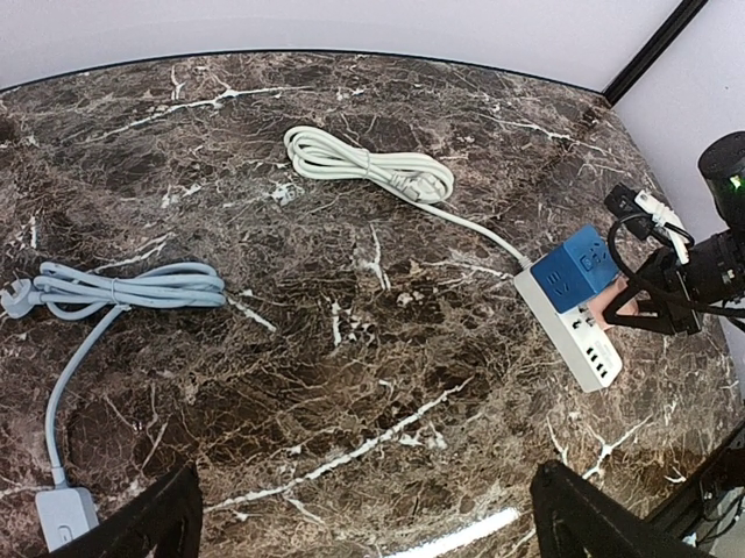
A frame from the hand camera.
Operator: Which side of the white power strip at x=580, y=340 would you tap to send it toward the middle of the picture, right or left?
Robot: right
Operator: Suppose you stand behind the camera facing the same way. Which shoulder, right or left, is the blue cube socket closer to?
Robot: right
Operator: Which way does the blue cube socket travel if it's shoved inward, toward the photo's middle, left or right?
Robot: left
